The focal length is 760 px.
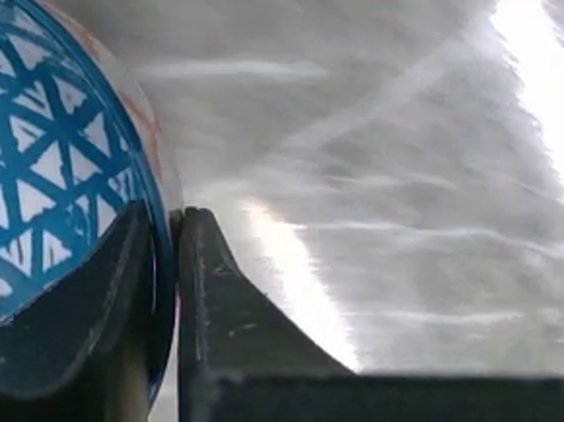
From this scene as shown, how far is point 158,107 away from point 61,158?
0.06 m

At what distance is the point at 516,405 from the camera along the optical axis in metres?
0.04

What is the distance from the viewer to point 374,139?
23.4 centimetres

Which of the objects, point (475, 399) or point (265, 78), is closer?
point (475, 399)

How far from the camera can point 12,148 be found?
18.0 cm

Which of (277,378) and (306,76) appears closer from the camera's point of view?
(277,378)

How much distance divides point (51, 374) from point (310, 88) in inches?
6.67

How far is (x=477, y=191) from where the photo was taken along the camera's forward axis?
0.781ft

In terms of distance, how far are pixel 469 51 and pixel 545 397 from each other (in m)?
0.20

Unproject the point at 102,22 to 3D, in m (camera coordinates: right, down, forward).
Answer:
(-0.055, -0.058, 0.225)

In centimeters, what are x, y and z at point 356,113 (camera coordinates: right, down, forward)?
(2.2, -3.0, 23.2)

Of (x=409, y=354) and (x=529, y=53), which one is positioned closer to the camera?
(x=529, y=53)

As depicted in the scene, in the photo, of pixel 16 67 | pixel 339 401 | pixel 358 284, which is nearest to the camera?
pixel 339 401

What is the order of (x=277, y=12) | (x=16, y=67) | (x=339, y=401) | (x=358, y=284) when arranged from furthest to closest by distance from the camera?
(x=358, y=284)
(x=277, y=12)
(x=16, y=67)
(x=339, y=401)

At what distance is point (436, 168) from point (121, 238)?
13.6 cm

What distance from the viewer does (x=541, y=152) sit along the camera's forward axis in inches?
9.21

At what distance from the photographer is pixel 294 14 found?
22.3cm

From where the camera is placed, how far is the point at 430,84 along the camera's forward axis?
229 millimetres

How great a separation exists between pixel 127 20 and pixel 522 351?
161mm

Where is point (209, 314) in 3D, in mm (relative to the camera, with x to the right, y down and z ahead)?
(-9, 12, 92)

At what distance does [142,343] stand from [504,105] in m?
0.17

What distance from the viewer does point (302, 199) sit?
0.24m

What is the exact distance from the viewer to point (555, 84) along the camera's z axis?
0.748 feet
